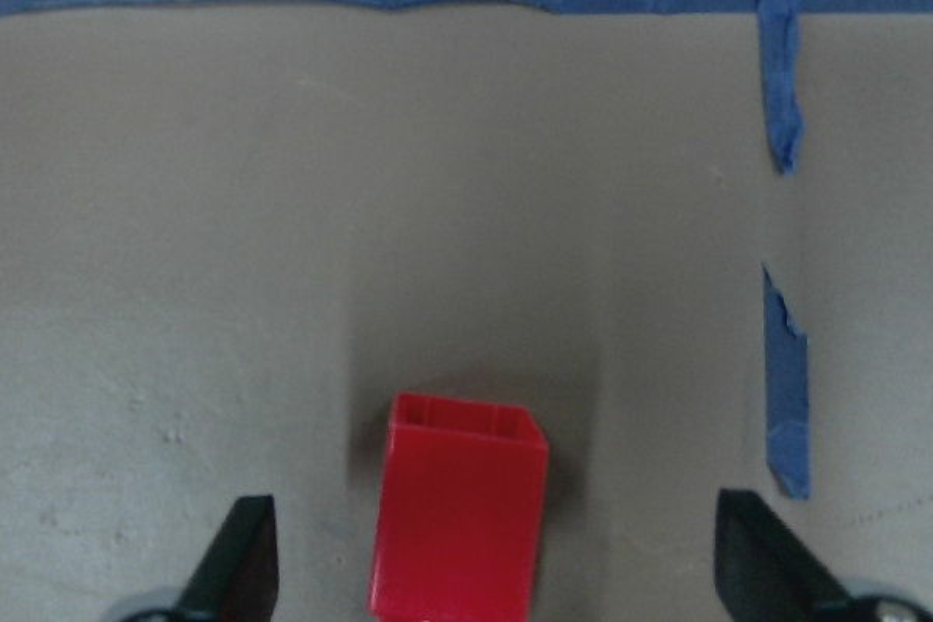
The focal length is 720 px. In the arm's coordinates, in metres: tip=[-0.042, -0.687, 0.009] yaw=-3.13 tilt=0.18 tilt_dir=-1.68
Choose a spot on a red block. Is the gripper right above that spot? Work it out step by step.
Red block: at (461, 523)
Spot straight below the gripper: (491, 509)
Error right in the picture ≈ -0.008 m
Error up in the picture ≈ 0.003 m
Picture right, in the arm's axes = (cos(yaw), sin(yaw)) = (cos(-3.13), sin(-3.13)) = (-1.000, -0.012)
Picture up, in the arm's axes = (-sin(yaw), cos(yaw)) = (0.012, -1.000)
Move = error right × picture right + error up × picture up = -0.008 × (-1.000, -0.012) + 0.003 × (0.012, -1.000) = (0.008, -0.003) m
Goal = tip + move = (-0.042, -0.687) + (0.008, -0.003) = (-0.034, -0.690) m
Distance to move = √(0.008² + (-0.003)²) = 0.009 m
Lined up (within 0.02 m)? 0.009 < 0.02, so yes
